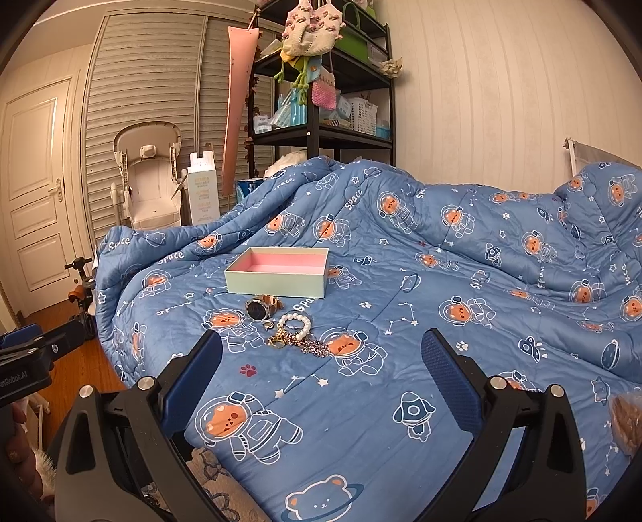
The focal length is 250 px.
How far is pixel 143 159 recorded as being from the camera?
1168mm

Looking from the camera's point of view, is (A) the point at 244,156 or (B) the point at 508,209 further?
(A) the point at 244,156

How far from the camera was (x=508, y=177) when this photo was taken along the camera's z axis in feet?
3.381

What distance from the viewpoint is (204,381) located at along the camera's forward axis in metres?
0.085

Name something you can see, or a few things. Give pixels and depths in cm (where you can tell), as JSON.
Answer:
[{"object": "pearl bracelet", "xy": [298, 323]}, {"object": "watch", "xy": [261, 308], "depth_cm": 39.7}, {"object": "blue space-print quilt", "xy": [421, 281], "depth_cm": 48.0}, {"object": "open pale-green box", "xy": [277, 276], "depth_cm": 45.4}]

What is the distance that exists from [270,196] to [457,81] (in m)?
1.349

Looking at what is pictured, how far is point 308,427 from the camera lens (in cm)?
20.6

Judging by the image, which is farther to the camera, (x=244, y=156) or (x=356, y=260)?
(x=244, y=156)

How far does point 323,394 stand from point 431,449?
136 millimetres

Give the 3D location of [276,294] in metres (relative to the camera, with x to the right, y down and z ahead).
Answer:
(-0.085, 0.068, 0.468)

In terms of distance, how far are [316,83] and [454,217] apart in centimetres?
73.8

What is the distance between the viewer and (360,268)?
1.908 feet

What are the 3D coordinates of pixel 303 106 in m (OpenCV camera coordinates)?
(-0.074, -0.683, 0.955)

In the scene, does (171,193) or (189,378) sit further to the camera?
(171,193)

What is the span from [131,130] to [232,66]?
2.643 ft

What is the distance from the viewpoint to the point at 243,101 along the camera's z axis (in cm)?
102.6

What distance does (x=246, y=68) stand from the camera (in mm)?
944

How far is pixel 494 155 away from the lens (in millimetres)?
1048
